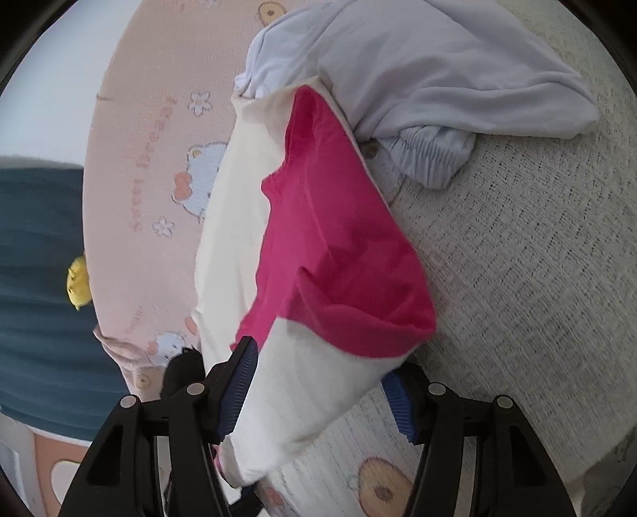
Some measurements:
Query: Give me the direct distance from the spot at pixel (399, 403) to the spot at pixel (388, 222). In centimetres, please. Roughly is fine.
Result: 8 centimetres.
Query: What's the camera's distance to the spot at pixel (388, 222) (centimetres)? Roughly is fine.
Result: 11 centimetres.
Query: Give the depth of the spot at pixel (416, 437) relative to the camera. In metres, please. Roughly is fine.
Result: 0.06 metres.
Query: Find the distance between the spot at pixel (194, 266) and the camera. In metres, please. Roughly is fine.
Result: 0.57 metres.
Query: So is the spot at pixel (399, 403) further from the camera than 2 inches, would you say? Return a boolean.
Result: True
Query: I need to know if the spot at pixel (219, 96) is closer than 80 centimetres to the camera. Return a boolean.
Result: True
